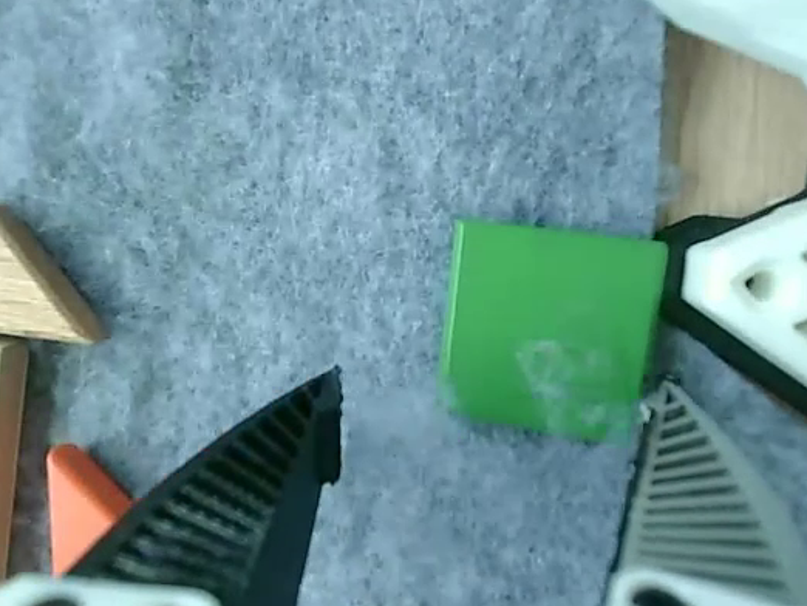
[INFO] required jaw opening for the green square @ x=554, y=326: 3.4 centimeters
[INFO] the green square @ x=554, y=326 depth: 11.7 centimeters
